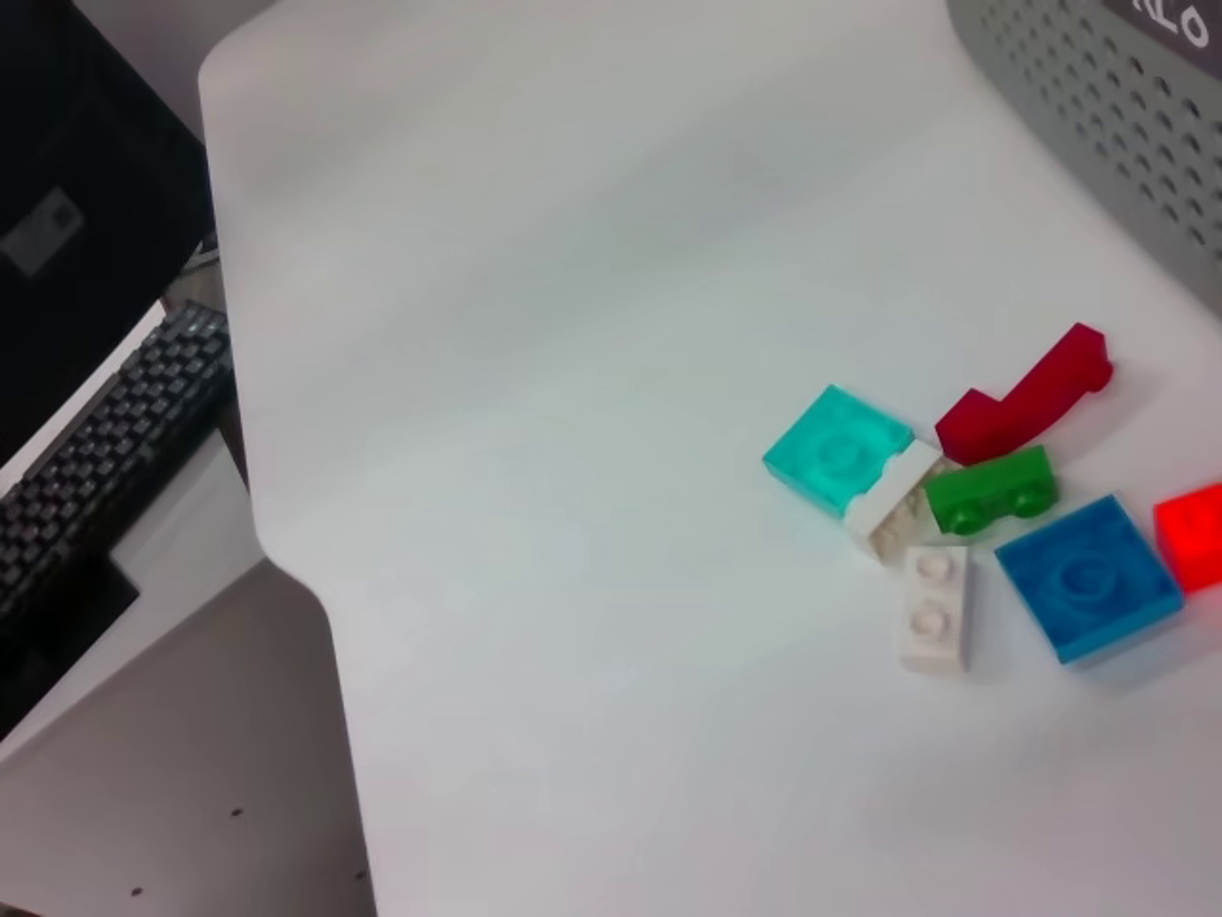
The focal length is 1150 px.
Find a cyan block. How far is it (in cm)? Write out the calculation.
Pixel: (839, 449)
Opposite edges: (798, 492), (876, 408)
Span in pixels = sqrt((876 - 798)^2 + (492 - 408)^2) = 115 px
True span: about 3.4 cm
Distance from the camera = focal length * true span / span in pixels = 1150 * 3.4 / 115 = 34.0 cm
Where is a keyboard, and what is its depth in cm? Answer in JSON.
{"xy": [96, 461], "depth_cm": 83.8}
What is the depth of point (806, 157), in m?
0.426
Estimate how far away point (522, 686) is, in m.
0.352
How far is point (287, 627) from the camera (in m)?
0.805
